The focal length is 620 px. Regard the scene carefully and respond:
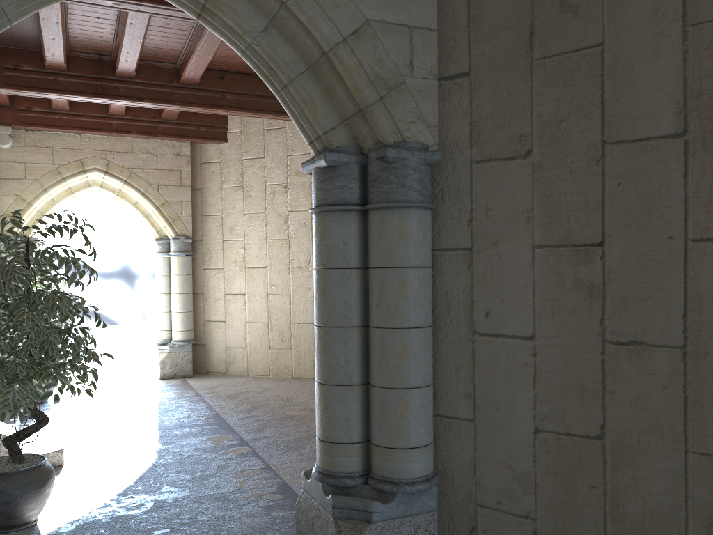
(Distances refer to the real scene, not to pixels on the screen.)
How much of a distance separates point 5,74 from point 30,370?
145 inches

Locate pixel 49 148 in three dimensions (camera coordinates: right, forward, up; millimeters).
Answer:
(-3504, 7046, 1684)

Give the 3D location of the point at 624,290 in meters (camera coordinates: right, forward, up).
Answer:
(0.91, 2.08, 0.02)

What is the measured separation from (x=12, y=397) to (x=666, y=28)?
3069 mm

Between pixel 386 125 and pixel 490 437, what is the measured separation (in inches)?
49.8

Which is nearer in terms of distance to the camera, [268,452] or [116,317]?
[268,452]

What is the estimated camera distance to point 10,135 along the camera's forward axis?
6.83 m

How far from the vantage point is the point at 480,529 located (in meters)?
2.44

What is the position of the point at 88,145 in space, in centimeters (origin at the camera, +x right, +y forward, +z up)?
(-314, 721, 176)

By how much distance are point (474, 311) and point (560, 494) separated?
2.44ft

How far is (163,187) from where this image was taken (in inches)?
298

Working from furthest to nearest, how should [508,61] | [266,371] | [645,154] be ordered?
[266,371] → [508,61] → [645,154]

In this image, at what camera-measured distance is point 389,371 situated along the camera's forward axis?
237 cm

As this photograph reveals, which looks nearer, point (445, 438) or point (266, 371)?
point (445, 438)

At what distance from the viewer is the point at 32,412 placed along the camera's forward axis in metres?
3.22

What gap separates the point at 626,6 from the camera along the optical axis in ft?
6.73

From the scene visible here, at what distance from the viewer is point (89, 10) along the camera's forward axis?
4.77 meters

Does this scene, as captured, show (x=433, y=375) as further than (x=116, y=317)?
No

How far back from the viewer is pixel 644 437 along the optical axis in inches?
81.3

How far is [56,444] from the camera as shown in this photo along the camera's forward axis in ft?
14.0

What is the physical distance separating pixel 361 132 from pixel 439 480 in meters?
1.44

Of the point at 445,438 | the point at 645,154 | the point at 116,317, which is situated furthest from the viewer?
the point at 116,317

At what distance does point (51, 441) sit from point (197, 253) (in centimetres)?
393
